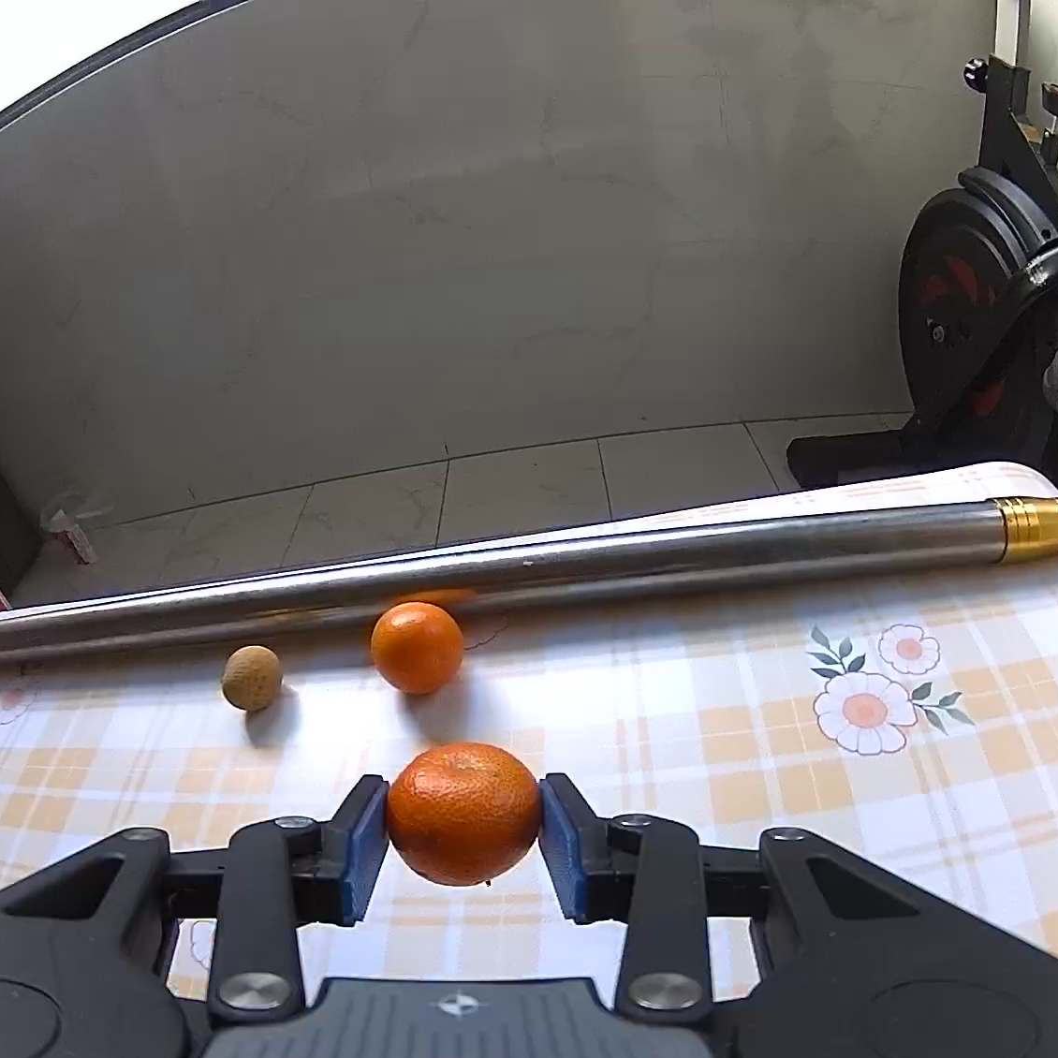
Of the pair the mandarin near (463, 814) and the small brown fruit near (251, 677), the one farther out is the small brown fruit.
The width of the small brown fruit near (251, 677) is 28 mm.
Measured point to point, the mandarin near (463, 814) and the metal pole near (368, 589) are 191 mm apart.
